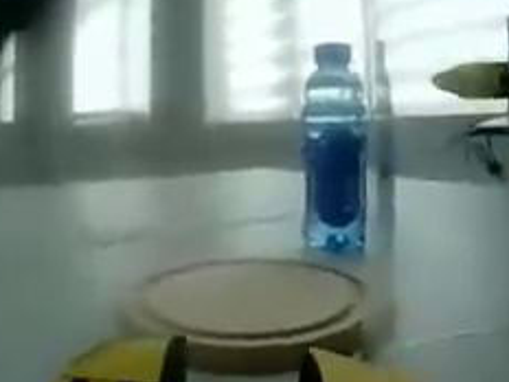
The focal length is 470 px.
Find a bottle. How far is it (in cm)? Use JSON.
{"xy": [332, 106], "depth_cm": 46.5}
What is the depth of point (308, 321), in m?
0.246
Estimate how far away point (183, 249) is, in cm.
48.2
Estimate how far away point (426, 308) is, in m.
0.289
